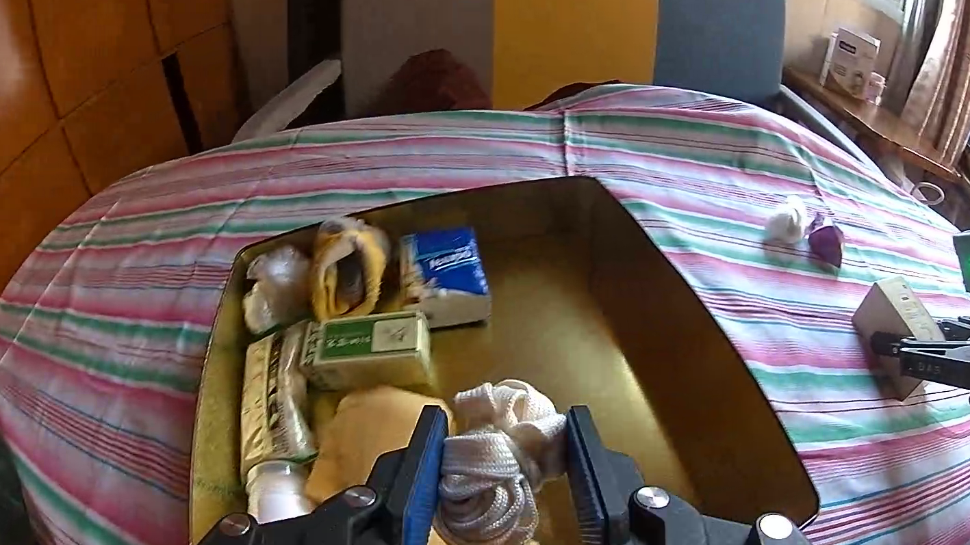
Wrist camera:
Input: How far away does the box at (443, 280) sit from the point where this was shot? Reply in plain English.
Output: Approximately 0.256m.
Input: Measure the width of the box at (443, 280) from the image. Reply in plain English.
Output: It measures about 0.052m.
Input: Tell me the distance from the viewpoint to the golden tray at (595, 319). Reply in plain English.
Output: Around 0.281m.
